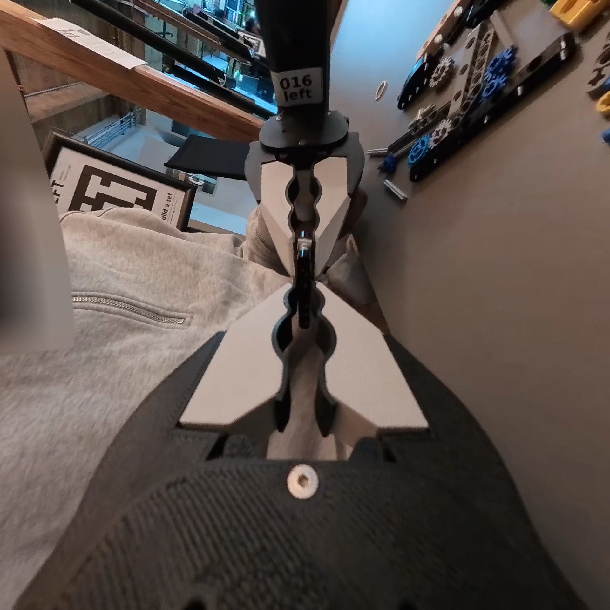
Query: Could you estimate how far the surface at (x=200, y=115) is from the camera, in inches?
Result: 62.9 in
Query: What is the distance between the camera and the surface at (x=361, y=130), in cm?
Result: 29.8 cm
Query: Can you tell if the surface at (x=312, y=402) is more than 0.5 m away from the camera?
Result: nope
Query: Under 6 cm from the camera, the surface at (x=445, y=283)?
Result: nope
